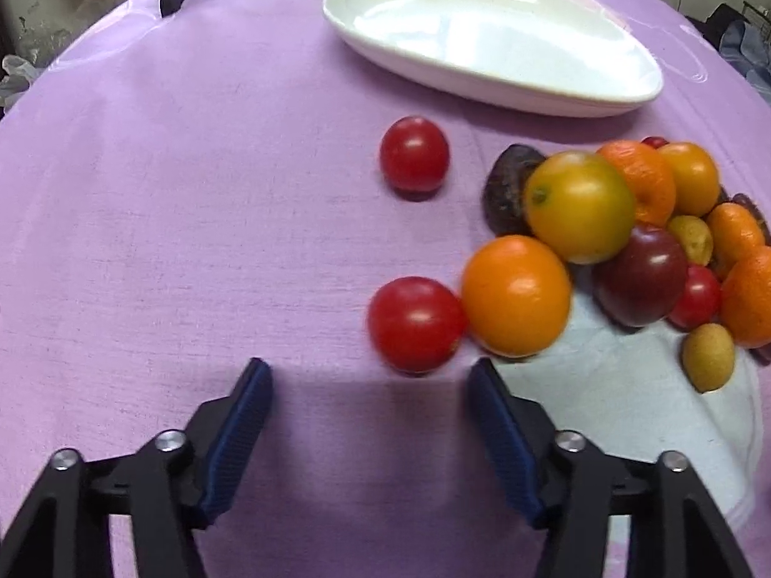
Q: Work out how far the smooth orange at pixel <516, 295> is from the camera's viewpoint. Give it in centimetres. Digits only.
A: 10.7
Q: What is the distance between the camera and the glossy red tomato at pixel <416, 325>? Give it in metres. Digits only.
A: 0.107
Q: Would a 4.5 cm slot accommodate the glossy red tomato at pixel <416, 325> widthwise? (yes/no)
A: Yes.
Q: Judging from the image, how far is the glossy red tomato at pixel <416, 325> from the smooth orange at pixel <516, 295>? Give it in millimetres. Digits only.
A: 31
